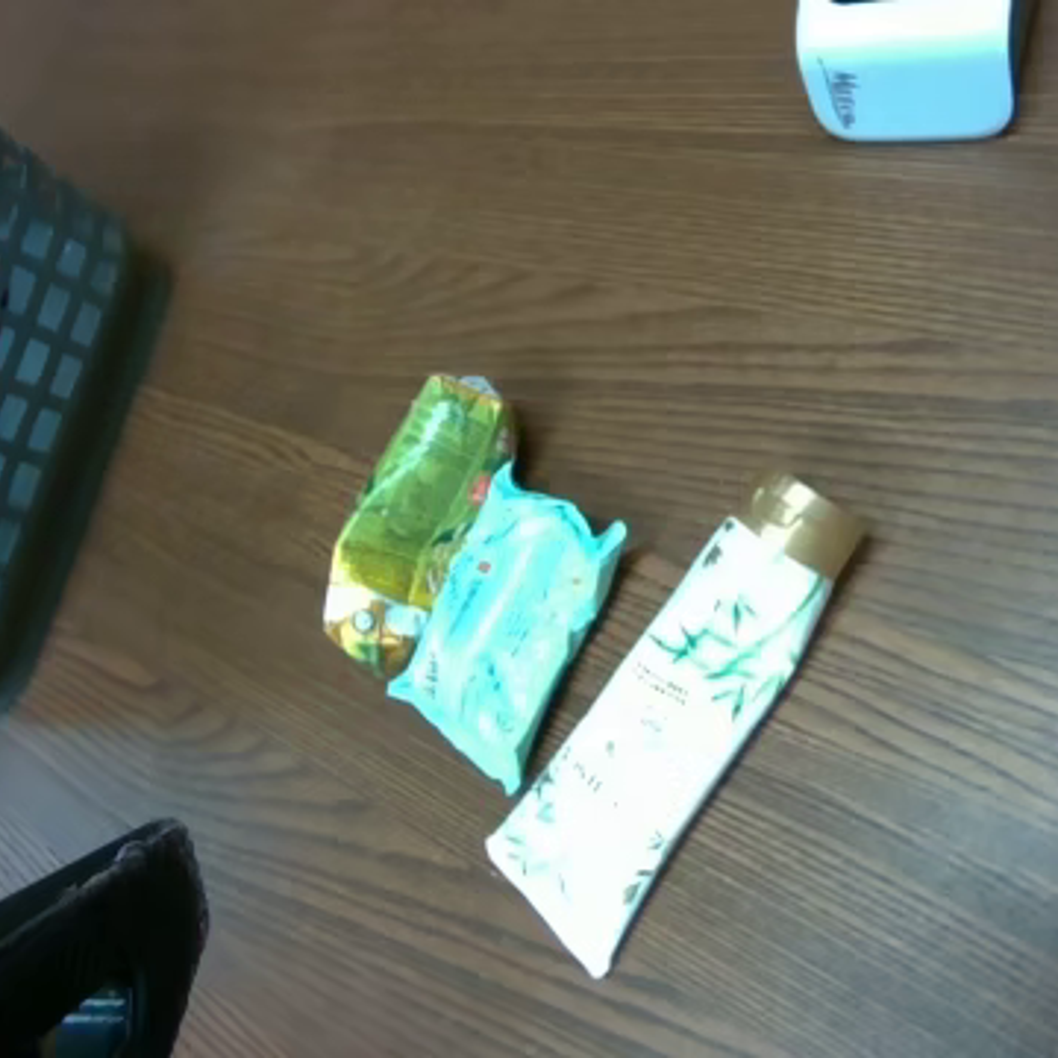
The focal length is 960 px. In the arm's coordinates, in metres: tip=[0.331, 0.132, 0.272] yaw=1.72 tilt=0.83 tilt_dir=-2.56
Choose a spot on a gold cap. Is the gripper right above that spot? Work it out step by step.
Gold cap: at (800, 524)
Spot straight below the gripper: (994, 842)
Offset right in the image: about -0.056 m
Offset up in the image: about 0.115 m
Image right, in the arm's axes = (cos(yaw), sin(yaw)) = (cos(1.72), sin(1.72)) = (-0.149, 0.989)
Image up, in the arm's axes = (-sin(yaw), cos(yaw)) = (-0.989, -0.149)
Move = offset right * image right + offset up * image up = -0.056 * (-0.149, 0.989) + 0.115 * (-0.989, -0.149) = (-0.105, -0.073) m
Goal = tip + move = (0.331, 0.132) + (-0.105, -0.073) = (0.226, 0.059) m
Length of the move = sqrt((-0.105)^2 + (-0.073)^2) = 0.128 m
Lined up (within 0.02 m)? 0.128 >= 0.02, so no
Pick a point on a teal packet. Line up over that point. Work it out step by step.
Teal packet: at (533, 568)
Spot straight below the gripper: (994, 842)
Offset right in the image: about -0.185 m
Offset up in the image: about 0.115 m
Image right, in the arm's axes = (cos(yaw), sin(yaw)) = (cos(1.72), sin(1.72)) = (-0.149, 0.989)
Image up, in the arm's axes = (-sin(yaw), cos(yaw)) = (-0.989, -0.149)
Move = offset right * image right + offset up * image up = -0.185 * (-0.149, 0.989) + 0.115 * (-0.989, -0.149) = (-0.086, -0.200) m
Goal = tip + move = (0.331, 0.132) + (-0.086, -0.200) = (0.245, -0.068) m
Length of the move = sqrt((-0.086)^2 + (-0.200)^2) = 0.218 m
Lined up already (within 0.02 m)? 0.218 >= 0.02, so no
